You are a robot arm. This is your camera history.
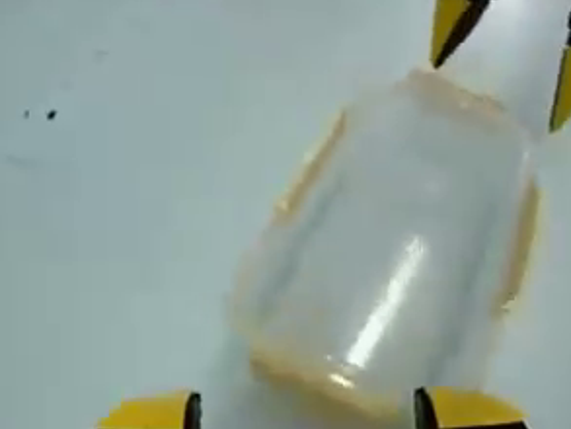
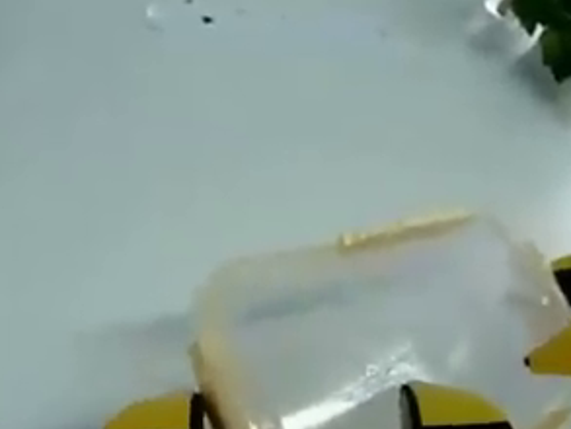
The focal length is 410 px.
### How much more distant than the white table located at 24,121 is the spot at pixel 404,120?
13.2 centimetres

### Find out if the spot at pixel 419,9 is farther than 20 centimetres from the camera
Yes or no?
yes

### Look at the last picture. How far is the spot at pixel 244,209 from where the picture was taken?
23.4 centimetres

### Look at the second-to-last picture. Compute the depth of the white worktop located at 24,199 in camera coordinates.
27.2 centimetres

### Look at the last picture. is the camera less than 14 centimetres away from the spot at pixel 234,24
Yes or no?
no

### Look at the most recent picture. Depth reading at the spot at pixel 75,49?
25.7 centimetres

